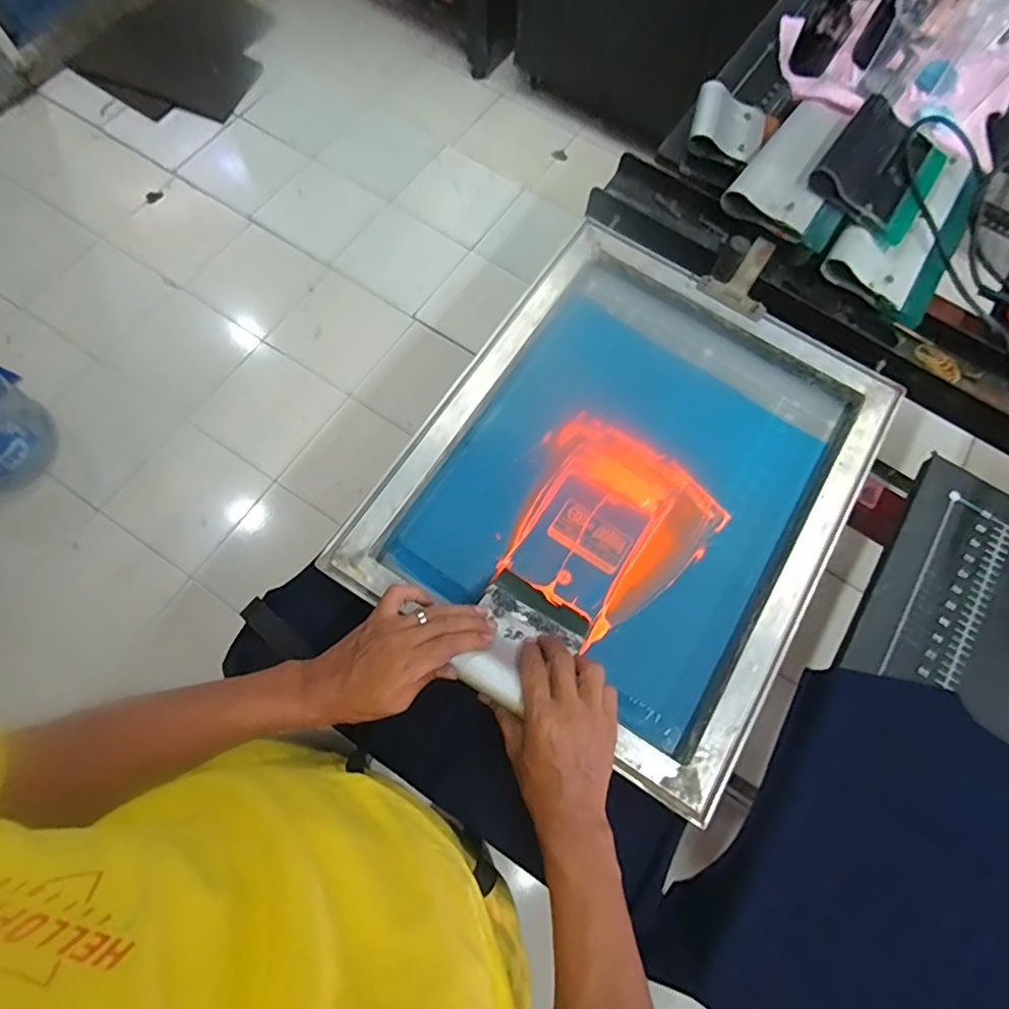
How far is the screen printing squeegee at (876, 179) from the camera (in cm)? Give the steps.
Endpoints: (886, 101), (817, 195)
True span ≈ 14.3 cm
Span in the image = √((886 − 817)² + (195 − 101)²) = 117 px
Focal length ≈ 580 px
Distance from the camera = focal length × true span / span in the image = 580 × 14.3 / 117 = 70.9 cm
